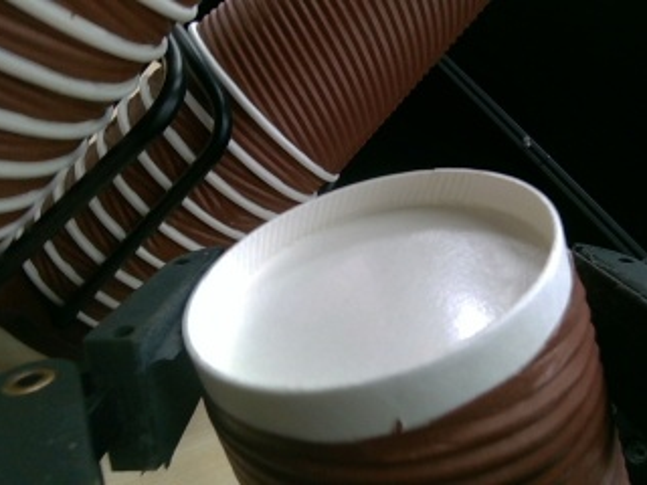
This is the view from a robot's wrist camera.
<question>What's the distance from my viewpoint to the spot at pixel (334, 148), in centimeters?</question>
<answer>18.1</answer>
<question>How far back from the lens is the spot at pixel (15, 336), in centimeters?</question>
<answer>18.4</answer>
<question>What's the depth to the spot at pixel (142, 328), in centimeters?</question>
<answer>7.2</answer>
<question>Is the spot at pixel (599, 235) in excess of 200 centimeters from the lens? (Y/N)</question>
<answer>N.</answer>
<question>Please give distance of the spot at pixel (142, 328) from the spot at pixel (599, 235). Answer in centimeters.</question>
<answer>114.0</answer>
<question>The spot at pixel (334, 148) to the spot at pixel (15, 336), how far, in centimeters?</question>
<answer>15.0</answer>
